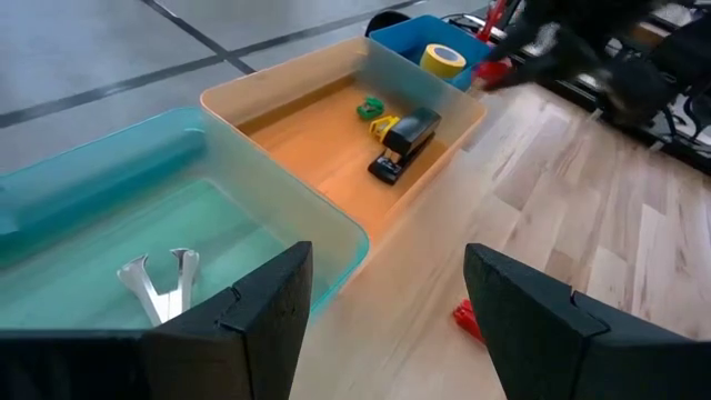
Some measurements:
1. Would the lens need a longer focus distance for the metal staple remover at (x=163, y=303) than for the small black oblong stapler at (x=402, y=140)?
no
2. Seen from the camera, which direction should I sweep my arm to get from the metal staple remover at (x=163, y=303) over to the small black oblong stapler at (x=402, y=140): right or left?
right
3. Counting pixel columns from the left edge, does the metal staple remover at (x=163, y=303) sit in a lower-numbered column than the small black oblong stapler at (x=402, y=140)?
yes
